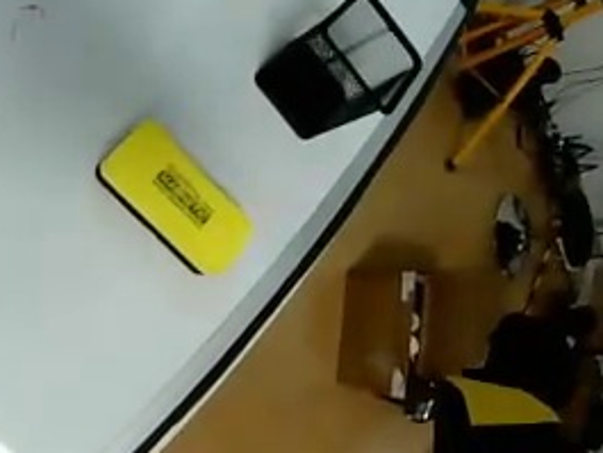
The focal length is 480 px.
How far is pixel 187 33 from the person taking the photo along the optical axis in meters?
0.350

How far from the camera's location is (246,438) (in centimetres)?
121.8

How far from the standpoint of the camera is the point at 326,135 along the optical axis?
423 millimetres

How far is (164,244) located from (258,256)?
0.252 ft

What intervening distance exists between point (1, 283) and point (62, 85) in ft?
0.467

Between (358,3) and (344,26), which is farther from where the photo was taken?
(344,26)

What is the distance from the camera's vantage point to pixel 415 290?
4.194 feet

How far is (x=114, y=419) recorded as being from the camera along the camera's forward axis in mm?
292

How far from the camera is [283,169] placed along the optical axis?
0.391 m

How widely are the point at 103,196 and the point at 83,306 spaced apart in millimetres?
75

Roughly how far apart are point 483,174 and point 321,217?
178.4 centimetres

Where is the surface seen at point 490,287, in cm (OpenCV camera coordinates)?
(83.2, 27.2, 196.3)

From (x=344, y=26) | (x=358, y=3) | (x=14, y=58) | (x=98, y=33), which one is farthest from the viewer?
(x=344, y=26)

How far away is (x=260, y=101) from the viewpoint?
384mm

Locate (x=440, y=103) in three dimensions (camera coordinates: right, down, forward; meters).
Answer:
(0.583, -0.472, 1.856)

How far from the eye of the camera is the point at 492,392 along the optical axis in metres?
0.094

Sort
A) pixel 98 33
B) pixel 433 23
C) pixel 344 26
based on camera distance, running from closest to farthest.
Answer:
pixel 98 33 → pixel 344 26 → pixel 433 23

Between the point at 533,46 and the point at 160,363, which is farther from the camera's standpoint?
the point at 533,46

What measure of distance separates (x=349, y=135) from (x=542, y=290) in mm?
2299

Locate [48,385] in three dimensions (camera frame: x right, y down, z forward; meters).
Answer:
(-0.156, 0.108, 0.268)

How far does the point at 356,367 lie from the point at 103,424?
1142 mm

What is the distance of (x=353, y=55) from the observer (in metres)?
0.386
